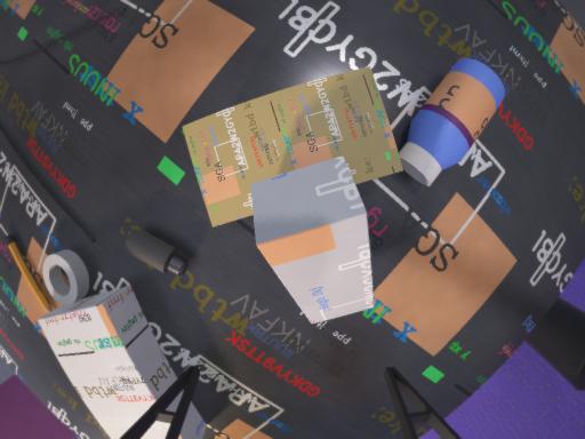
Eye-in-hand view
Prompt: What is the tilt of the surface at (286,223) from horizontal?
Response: 46°

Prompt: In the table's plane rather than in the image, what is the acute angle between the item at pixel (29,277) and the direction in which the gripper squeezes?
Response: 54°

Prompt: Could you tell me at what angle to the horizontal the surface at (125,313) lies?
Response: 90°

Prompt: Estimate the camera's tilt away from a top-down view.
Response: 10°

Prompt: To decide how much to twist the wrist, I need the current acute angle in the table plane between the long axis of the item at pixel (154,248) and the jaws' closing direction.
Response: 25°

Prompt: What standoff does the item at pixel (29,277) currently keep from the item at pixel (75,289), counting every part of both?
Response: 1.3 inches

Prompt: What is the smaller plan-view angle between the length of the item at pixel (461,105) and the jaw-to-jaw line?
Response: 52°

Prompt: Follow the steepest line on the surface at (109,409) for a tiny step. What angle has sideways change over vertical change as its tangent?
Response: 90°

